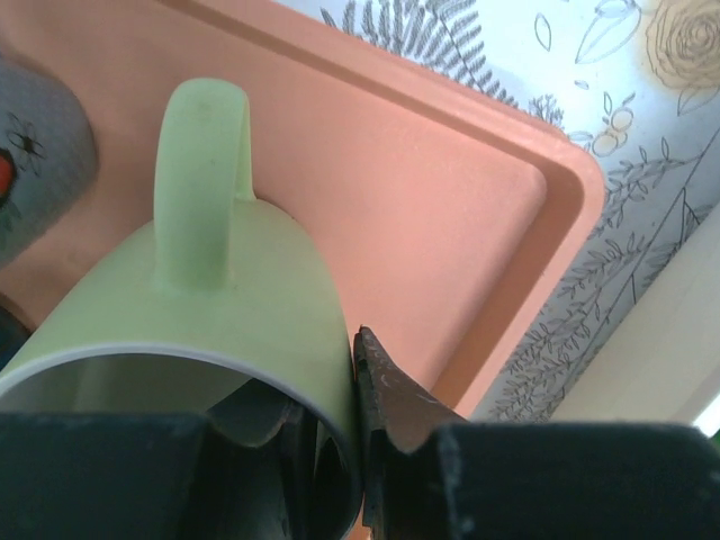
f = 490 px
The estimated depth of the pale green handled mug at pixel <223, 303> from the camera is 3.8 inches.
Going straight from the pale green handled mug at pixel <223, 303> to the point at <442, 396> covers 5.2 inches.
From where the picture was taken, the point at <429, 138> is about 6.9 inches away.
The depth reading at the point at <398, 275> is 7.7 inches.
